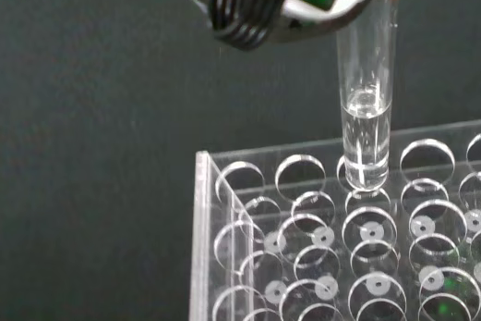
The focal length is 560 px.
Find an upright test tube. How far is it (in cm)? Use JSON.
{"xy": [366, 119], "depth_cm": 17.3}
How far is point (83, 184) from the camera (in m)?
0.320
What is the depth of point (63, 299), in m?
0.291
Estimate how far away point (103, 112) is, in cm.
34.0
